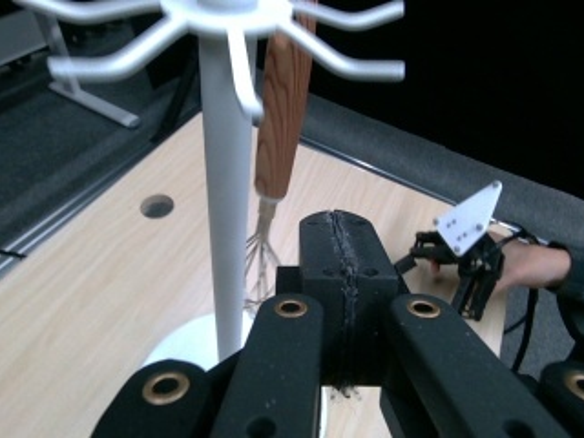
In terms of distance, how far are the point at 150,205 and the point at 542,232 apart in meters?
1.518

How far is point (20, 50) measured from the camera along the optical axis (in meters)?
1.595

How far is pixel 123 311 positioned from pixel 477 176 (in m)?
1.621

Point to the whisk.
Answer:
(280, 117)

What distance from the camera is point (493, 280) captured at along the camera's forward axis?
0.443 m

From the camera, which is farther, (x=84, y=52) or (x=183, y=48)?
(x=84, y=52)

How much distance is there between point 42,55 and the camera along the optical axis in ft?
6.732

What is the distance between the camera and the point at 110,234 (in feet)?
1.842

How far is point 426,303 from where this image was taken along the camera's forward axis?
0.074m

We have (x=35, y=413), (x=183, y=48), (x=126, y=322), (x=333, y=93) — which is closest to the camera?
(x=35, y=413)

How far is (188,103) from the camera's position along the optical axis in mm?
1881

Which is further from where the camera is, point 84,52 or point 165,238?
point 84,52

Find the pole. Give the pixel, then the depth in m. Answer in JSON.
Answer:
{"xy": [225, 183], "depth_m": 0.170}

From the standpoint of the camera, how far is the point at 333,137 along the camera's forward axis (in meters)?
1.785

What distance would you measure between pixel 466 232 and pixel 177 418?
1.397ft

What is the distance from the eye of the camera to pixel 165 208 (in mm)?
604

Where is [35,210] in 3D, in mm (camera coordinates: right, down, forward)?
(-912, -29, 1414)

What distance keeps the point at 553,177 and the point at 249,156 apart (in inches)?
61.51

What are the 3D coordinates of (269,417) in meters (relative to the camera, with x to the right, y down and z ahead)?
(-0.003, 0.025, 0.049)
